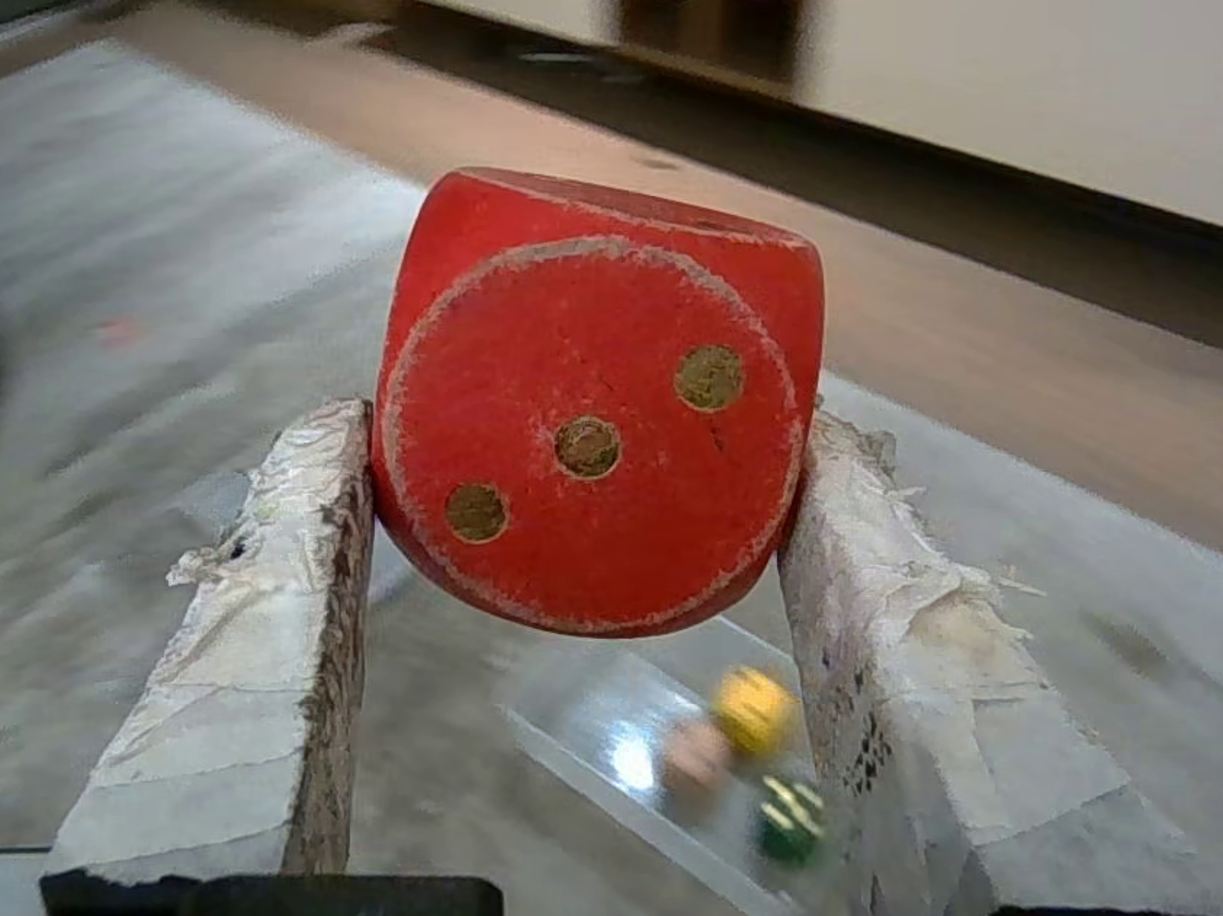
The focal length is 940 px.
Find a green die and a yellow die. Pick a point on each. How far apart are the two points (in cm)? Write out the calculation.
Green die: at (789, 797), depth ≈ 68.4 cm
Yellow die: at (751, 706), depth ≈ 73.3 cm
Offset across the image ≈ 5.8 cm
Depth offset = 73.3 - 68.4 = 4.9 cm
Total distance = sqrt(offset across the image^2 + depth offset^2) = sqrt(5.8^2 + 4.9^2) = 7.6 cm
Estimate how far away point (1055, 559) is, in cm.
86.5
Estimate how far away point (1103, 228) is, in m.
1.212
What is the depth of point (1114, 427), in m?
0.976
